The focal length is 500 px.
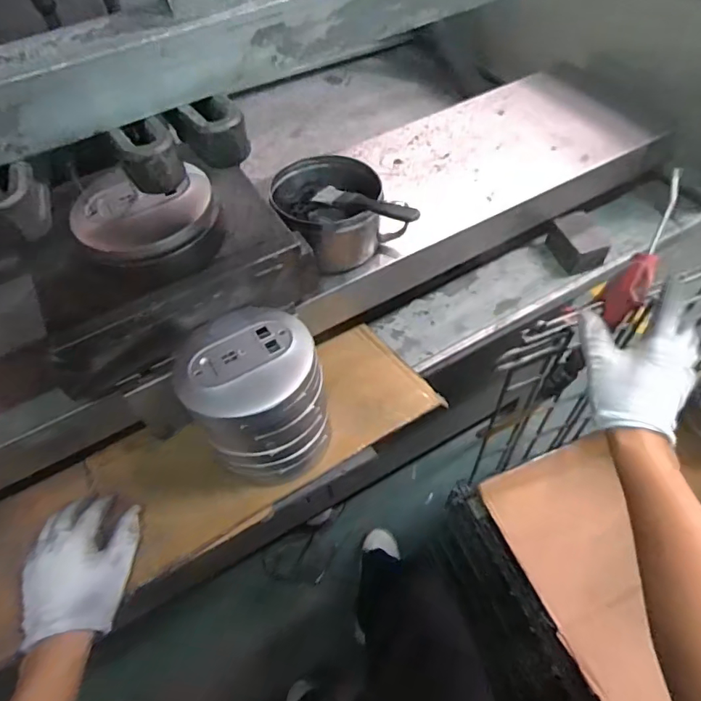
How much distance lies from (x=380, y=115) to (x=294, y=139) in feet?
0.657

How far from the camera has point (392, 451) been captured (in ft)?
4.081

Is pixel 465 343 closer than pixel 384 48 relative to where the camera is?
Yes

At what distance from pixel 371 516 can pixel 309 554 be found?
17.4 cm

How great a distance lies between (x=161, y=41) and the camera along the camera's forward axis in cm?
27.4

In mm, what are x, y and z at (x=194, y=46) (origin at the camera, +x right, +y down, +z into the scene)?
(-89, -173, 286)

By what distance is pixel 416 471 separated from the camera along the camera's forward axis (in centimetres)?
127.6

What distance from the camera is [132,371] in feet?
1.690

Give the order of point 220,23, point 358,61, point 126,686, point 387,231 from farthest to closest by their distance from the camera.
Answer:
point 358,61, point 126,686, point 387,231, point 220,23

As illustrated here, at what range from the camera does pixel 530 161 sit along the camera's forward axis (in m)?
0.727

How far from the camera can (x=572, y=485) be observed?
751 mm

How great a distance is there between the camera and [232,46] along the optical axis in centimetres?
29.2

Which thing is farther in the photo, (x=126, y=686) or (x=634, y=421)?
(x=126, y=686)

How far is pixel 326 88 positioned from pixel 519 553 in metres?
1.014

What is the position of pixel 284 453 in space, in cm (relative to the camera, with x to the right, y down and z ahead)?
(-6.6, 10.3, 50.1)

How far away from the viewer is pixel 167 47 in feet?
0.914

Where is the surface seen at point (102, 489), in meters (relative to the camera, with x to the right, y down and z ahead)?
(-0.270, 0.152, 0.547)

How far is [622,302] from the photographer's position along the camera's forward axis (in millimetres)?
488

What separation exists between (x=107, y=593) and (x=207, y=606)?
0.756 metres

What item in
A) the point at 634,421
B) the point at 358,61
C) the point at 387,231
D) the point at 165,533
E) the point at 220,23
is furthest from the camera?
the point at 358,61

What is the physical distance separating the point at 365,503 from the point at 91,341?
921mm

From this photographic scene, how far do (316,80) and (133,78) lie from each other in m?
0.994

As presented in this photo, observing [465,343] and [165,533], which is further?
[465,343]
